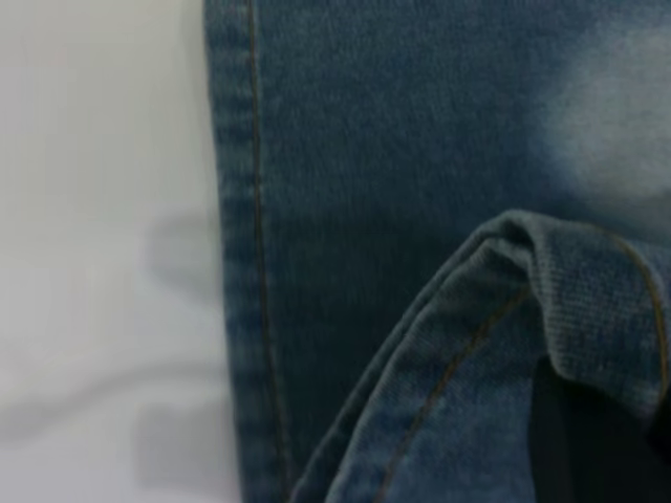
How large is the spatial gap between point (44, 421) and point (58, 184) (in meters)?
0.081

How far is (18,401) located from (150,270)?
60mm

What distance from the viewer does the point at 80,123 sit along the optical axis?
232mm

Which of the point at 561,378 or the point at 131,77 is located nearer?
the point at 561,378

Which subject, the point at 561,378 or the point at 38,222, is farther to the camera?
the point at 38,222

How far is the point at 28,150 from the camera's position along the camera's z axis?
22.9cm

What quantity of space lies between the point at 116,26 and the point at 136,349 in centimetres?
11.9

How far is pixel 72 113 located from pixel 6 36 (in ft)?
0.125

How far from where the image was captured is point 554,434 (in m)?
0.100

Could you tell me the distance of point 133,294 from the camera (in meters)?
0.224

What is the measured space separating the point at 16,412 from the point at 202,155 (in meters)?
0.107

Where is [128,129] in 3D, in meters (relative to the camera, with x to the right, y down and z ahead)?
(-0.077, -0.047, 0.233)

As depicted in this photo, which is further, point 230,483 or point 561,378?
point 230,483

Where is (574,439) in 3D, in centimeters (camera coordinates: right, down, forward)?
(3.4, 2.7, 9.5)

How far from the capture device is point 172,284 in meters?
0.226

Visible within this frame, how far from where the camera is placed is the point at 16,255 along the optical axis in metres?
0.223

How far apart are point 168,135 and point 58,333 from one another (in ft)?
0.259

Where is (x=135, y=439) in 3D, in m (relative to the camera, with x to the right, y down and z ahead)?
(-0.069, 0.061, 0.217)

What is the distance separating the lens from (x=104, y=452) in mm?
215

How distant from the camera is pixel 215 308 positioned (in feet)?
0.741

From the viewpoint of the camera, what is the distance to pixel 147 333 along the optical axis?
223 millimetres
